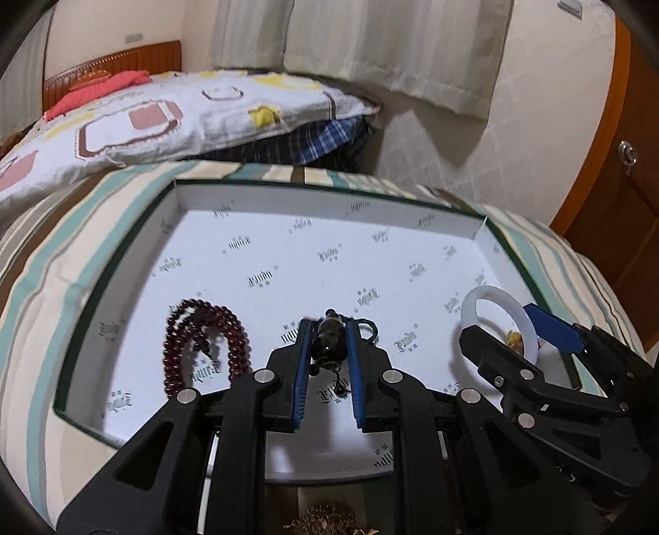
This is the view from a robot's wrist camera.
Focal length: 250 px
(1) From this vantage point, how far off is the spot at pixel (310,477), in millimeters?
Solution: ~90 millimetres.
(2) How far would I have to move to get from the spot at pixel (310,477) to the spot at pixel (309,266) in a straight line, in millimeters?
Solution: ~143 millimetres.
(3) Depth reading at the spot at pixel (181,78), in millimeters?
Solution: ~947 millimetres.
